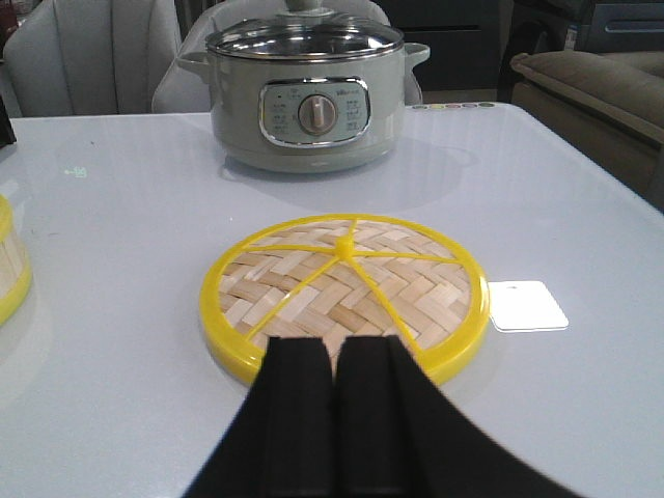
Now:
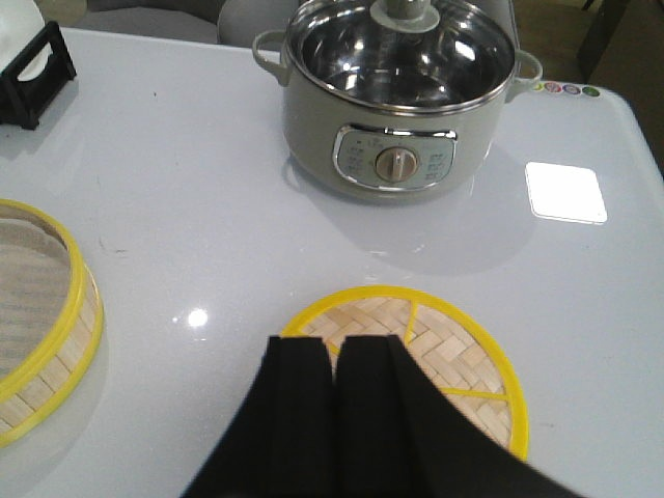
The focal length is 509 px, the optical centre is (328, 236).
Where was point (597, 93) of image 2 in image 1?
[492, 105]
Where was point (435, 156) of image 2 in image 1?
[350, 102]
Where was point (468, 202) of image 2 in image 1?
[397, 169]
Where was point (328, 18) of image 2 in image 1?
[239, 35]
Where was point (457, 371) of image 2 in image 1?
[407, 247]
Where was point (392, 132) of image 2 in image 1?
[307, 81]
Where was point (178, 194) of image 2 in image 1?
[115, 195]
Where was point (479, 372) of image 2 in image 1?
[426, 247]
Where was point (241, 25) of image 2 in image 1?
[173, 103]
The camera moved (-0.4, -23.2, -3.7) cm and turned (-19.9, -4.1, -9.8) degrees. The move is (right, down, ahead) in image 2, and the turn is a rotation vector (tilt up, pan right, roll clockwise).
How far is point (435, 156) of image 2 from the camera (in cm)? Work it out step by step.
In image 1: (350, 102)
Lens distortion: small
Without the rotation = (350, 102) rotated by (19.9, 4.1, 9.8) degrees = (438, -106)
Parallax in y = -106 − 156 = -262 px
Pixels from centre = -106 − 236 = -342 px
Depth = (focal length × move down − pixels from centre × move ahead) / parallax = (509 × (-23.2) − (-342) × (-3.7)) / (-262) = (-11808.8 − 1265.4) / (-262) = -13074.2 / (-262) = 49.9 cm
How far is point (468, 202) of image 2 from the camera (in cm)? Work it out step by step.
In image 1: (397, 169)
Lens distortion: small
Without the rotation = (397, 169) rotated by (19.9, 4.1, 9.8) degrees = (473, -11)
Parallax in y = -11 − 202 = -213 px
Pixels from centre = -11 − 236 = -247 px
Depth = (focal length × move down − pixels from centre × move ahead) / parallax = (509 × (-23.2) − (-247) × (-3.7)) / (-213) = (-11808.8 − 913.9) / (-213) = -12722.7 / (-213) = 59.7 cm
